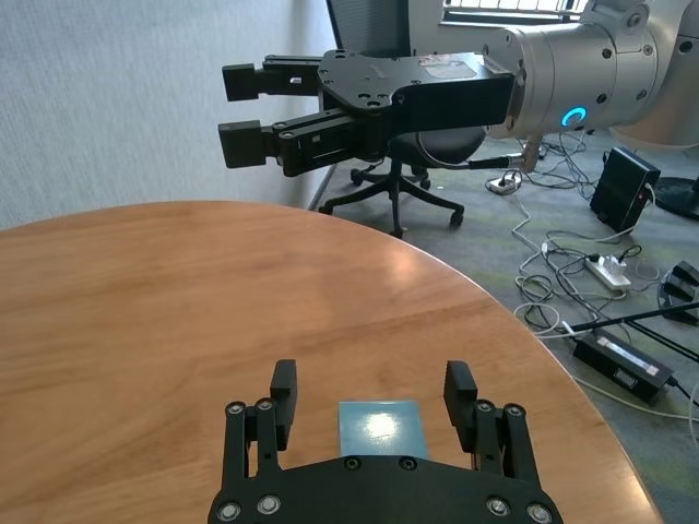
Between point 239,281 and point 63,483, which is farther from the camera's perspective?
point 239,281

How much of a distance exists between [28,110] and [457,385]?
569mm

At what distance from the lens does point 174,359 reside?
0.949ft

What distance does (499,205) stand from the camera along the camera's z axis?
2005 mm

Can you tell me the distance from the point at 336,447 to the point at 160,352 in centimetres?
14.0

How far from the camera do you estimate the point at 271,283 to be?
1.170ft

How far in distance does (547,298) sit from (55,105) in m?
1.461

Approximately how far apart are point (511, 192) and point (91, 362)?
212.8 centimetres

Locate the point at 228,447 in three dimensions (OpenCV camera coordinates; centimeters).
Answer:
(-3.6, 5.6, 13.2)

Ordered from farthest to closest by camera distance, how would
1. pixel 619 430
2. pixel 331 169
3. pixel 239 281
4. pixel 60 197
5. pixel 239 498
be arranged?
1. pixel 331 169
2. pixel 619 430
3. pixel 60 197
4. pixel 239 281
5. pixel 239 498

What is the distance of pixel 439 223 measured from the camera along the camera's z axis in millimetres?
1865

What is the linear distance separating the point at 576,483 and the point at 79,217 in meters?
0.470

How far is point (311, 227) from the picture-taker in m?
0.428

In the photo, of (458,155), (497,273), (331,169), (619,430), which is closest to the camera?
(619,430)

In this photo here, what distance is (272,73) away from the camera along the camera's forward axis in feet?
0.804

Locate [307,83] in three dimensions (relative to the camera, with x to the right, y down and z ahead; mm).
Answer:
(-22, -108, 252)

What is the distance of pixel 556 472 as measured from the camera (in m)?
0.234

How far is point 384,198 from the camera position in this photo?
2.034 m

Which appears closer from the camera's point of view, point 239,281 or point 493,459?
point 493,459

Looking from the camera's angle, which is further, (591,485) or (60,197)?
(60,197)

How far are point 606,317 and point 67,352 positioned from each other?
5.034 ft

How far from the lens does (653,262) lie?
1670mm

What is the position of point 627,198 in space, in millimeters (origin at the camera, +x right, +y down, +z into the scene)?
(1177, -284, 1767)
